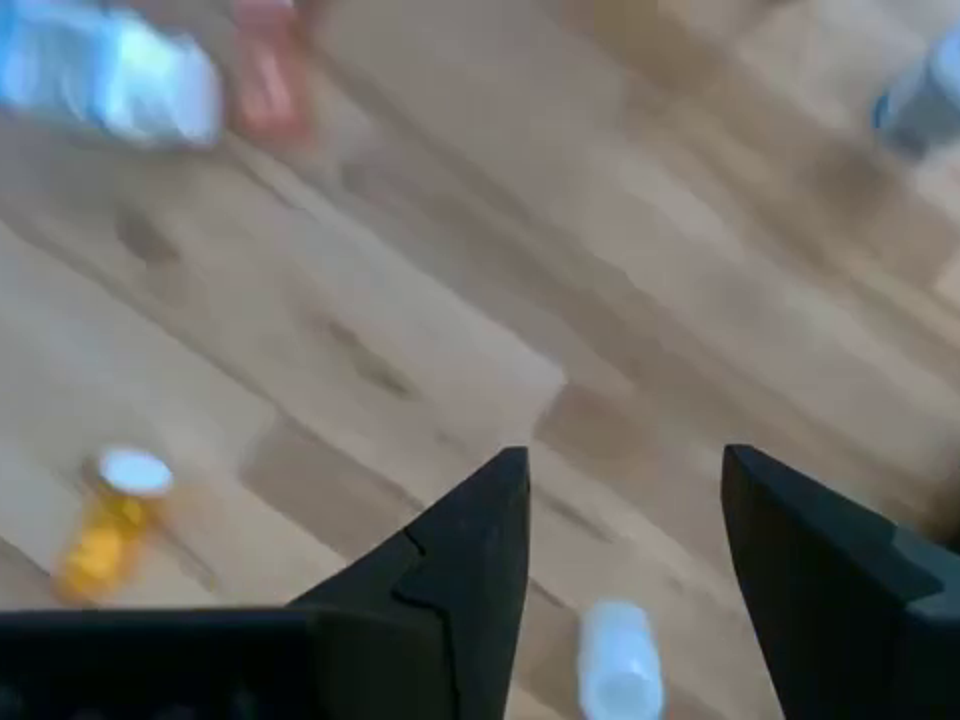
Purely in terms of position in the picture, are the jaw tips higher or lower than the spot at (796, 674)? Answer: Higher.
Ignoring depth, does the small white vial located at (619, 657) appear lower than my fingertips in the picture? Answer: Yes.
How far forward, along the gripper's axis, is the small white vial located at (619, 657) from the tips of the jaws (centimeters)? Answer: About 9.3 cm.
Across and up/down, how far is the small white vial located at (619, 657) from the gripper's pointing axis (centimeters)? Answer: Right by 0.6 cm, then down by 13.4 cm.
